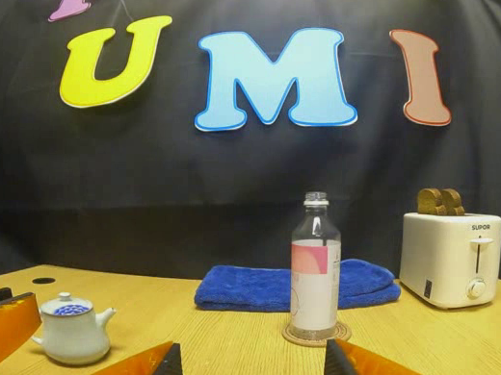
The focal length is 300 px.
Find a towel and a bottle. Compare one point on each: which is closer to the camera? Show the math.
Towel: pixel (238, 287), depth ≈ 50.0 cm
Bottle: pixel (315, 235), depth ≈ 33.9 cm
Compare the depths: 33.9 < 50.0
Answer: bottle
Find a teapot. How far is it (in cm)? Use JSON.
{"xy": [76, 338], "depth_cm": 24.9}
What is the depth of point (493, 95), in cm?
61.6
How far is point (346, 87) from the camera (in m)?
0.634
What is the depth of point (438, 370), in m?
0.230
